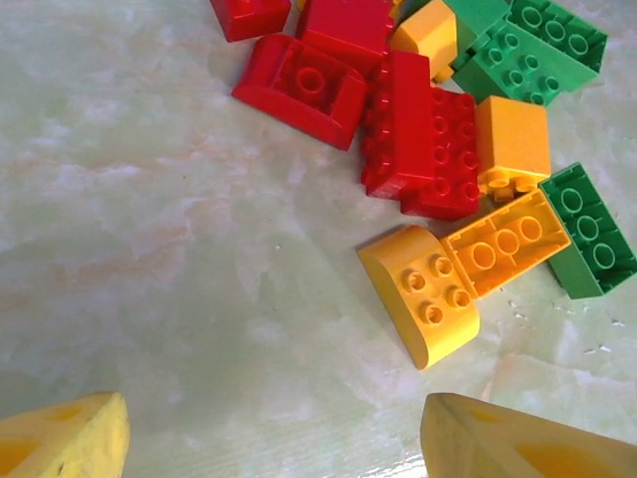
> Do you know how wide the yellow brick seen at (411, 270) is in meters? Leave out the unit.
0.035
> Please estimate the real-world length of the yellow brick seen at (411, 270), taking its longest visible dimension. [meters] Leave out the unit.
0.060
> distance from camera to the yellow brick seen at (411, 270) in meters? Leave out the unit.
0.201
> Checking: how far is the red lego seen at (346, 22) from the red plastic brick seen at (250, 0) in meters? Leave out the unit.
0.047
